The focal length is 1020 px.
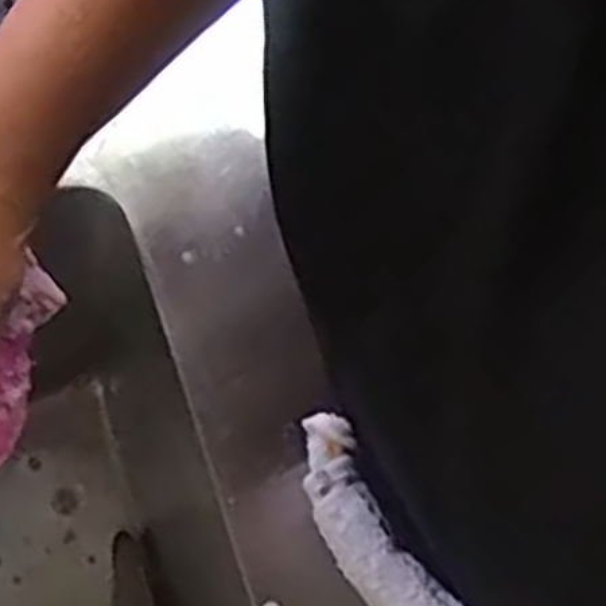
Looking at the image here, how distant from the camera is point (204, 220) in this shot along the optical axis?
19.81 inches

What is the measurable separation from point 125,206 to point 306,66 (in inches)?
9.23

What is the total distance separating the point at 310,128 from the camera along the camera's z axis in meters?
0.282

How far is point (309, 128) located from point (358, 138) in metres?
0.024

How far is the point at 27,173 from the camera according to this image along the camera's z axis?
0.362 m

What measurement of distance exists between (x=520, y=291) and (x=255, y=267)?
0.953 ft

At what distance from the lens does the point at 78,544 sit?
72.1 centimetres

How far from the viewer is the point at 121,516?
0.736 m

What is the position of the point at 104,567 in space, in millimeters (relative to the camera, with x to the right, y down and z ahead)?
(-137, 178, 716)

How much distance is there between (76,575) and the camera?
71.1 centimetres

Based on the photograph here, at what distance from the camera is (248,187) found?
20.23 inches

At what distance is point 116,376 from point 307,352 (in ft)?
0.921

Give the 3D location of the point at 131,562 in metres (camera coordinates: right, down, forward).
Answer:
(-0.115, 0.169, 0.694)

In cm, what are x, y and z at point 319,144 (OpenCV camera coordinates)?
(0.5, -4.3, 27.9)

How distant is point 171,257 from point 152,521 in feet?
0.900

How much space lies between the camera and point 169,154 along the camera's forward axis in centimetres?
51.4

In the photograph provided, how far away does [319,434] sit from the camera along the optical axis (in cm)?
39.9
